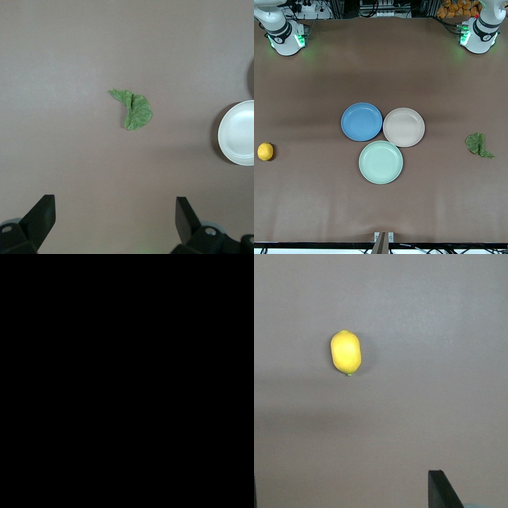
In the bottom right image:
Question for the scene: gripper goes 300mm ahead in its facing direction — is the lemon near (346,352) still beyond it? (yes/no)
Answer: Yes
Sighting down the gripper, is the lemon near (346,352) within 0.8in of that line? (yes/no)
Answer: No
